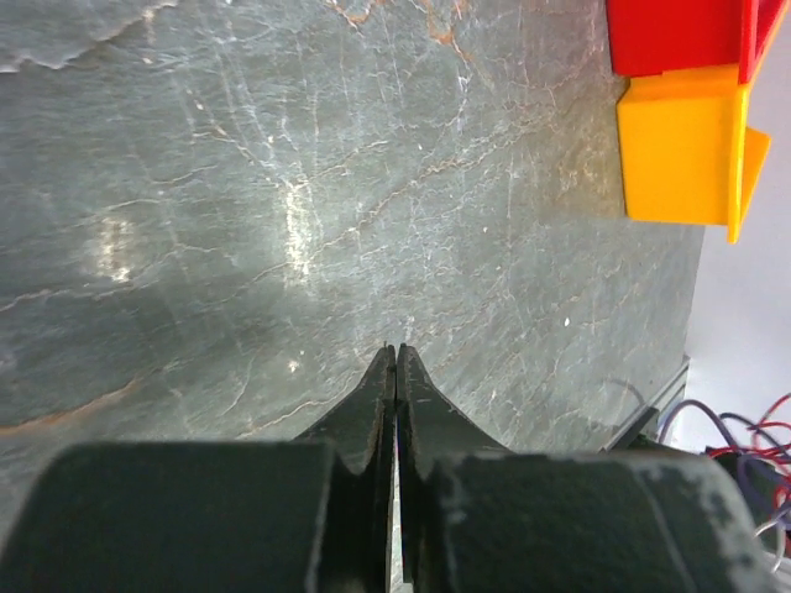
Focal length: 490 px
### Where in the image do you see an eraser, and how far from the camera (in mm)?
Eraser not found

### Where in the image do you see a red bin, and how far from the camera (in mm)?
(674, 35), 285 mm

